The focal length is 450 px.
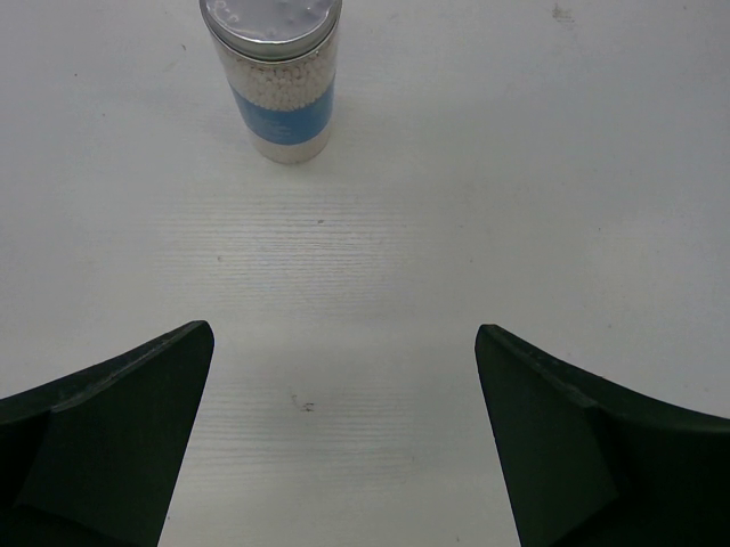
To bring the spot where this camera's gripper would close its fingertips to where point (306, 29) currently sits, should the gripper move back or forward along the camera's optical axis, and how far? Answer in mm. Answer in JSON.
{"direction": "forward", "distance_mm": 22}

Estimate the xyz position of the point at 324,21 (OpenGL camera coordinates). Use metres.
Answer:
(-0.014, 0.101, -0.172)

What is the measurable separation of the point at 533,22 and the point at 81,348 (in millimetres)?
404

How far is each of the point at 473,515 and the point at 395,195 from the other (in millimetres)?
234

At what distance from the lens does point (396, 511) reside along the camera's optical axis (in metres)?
0.307

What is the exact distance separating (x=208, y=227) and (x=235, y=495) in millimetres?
182

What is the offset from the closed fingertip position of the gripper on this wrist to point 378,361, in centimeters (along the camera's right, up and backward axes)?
(1.8, -4.0, -16.3)

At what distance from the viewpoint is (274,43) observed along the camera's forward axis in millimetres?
170

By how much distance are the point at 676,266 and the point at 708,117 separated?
4.86 inches

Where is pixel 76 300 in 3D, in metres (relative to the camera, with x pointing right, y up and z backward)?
(-0.189, -0.013, -0.294)

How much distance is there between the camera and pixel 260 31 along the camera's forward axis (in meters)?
0.169

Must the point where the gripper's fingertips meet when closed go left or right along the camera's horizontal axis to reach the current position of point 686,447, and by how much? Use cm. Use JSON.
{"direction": "right", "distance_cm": 4.5}

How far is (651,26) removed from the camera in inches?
13.80

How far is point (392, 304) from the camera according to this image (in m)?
0.316

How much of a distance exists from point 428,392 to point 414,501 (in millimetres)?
76

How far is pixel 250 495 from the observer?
0.978 feet

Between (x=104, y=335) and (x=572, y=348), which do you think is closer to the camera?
(x=104, y=335)

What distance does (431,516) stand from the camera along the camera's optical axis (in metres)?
0.309

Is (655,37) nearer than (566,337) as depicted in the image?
No

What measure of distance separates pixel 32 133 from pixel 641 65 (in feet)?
1.484

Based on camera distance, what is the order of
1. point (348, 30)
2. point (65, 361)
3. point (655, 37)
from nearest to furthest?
point (65, 361), point (348, 30), point (655, 37)

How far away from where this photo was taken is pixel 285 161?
30.6cm

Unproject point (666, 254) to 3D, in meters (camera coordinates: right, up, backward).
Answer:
(0.237, 0.020, -0.340)

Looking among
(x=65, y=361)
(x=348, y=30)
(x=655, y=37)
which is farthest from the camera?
(x=655, y=37)

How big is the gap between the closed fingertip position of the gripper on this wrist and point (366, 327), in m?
0.165

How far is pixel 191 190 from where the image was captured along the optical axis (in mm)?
306
